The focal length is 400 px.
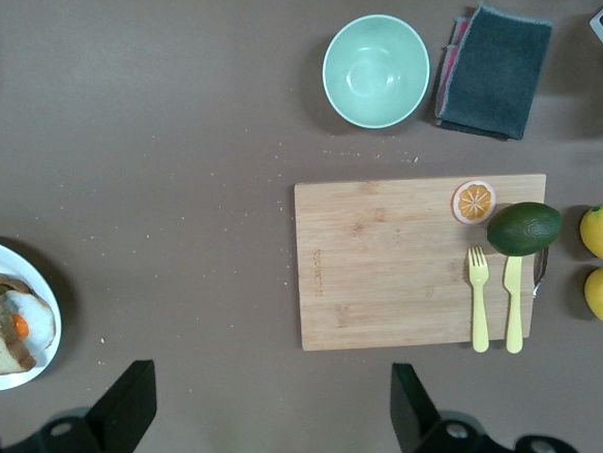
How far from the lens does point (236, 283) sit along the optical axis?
554mm

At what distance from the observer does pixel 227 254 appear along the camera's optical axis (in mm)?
544

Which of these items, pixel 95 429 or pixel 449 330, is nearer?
pixel 95 429

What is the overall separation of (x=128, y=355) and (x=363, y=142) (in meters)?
0.448

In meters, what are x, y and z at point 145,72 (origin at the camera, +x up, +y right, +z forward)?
(0.188, -0.191, 0.487)

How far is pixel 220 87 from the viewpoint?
0.493 m

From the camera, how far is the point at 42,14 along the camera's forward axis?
1.540 ft

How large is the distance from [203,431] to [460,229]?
486mm

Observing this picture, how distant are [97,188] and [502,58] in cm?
52.6

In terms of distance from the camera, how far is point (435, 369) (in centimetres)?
59.2

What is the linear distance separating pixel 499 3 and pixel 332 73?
22.1 cm

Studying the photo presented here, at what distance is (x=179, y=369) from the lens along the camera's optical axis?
58.5cm

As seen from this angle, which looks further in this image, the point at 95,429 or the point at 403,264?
the point at 403,264

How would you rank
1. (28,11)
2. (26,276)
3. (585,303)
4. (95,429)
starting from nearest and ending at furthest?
(95,429) → (28,11) → (26,276) → (585,303)

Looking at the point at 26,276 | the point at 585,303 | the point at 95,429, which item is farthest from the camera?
the point at 585,303

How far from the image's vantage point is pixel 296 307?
1.851 ft

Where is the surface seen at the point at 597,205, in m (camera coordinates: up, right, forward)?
(0.029, 0.401, 0.535)

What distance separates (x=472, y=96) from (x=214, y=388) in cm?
53.1

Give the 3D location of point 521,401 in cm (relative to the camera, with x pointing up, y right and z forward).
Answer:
(-27.0, 33.9, 60.9)

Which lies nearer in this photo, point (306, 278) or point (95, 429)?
point (95, 429)

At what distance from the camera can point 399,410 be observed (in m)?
0.133

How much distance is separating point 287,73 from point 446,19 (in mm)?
203

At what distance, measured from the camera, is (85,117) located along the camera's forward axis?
1.632ft
